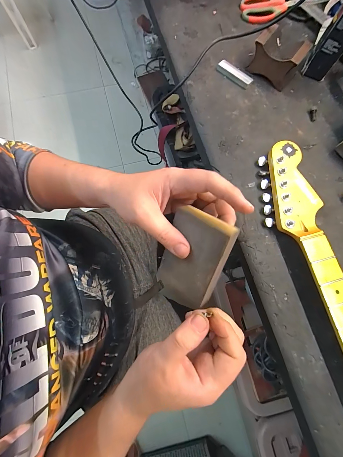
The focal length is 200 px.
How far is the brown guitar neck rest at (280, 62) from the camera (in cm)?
40.9
